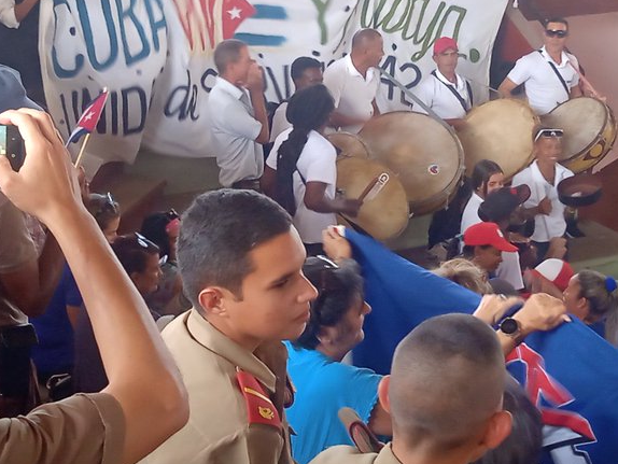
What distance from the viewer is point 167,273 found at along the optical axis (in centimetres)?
492

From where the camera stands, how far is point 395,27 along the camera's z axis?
29.9 feet

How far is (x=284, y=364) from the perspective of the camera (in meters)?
2.79

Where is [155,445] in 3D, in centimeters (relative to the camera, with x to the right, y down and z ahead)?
(-20, 27, 153)

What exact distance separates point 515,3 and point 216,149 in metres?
3.64

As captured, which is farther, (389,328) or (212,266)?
(389,328)

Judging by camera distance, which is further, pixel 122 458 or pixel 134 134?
pixel 134 134

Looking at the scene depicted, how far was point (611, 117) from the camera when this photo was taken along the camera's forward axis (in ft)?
31.4

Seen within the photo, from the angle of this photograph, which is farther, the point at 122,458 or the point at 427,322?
the point at 427,322

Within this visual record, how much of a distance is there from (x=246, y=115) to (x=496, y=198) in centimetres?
170

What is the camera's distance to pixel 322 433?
3.04 metres

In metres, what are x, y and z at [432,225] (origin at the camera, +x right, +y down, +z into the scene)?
(0.88, -0.05, 8.63)

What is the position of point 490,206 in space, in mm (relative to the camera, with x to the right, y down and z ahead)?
(1146, -167, 7684)

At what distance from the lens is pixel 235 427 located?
87.1 inches

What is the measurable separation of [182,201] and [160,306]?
341 cm

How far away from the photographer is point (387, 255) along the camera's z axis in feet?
15.2

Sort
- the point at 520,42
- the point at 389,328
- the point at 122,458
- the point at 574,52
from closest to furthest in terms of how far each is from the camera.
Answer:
the point at 122,458 < the point at 389,328 < the point at 520,42 < the point at 574,52

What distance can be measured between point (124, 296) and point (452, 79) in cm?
791

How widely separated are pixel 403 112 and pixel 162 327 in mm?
5891

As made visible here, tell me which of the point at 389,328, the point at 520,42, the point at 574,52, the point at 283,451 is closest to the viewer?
the point at 283,451

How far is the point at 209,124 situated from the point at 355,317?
499 centimetres

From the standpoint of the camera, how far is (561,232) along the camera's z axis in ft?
27.6

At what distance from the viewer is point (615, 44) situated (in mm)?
13176
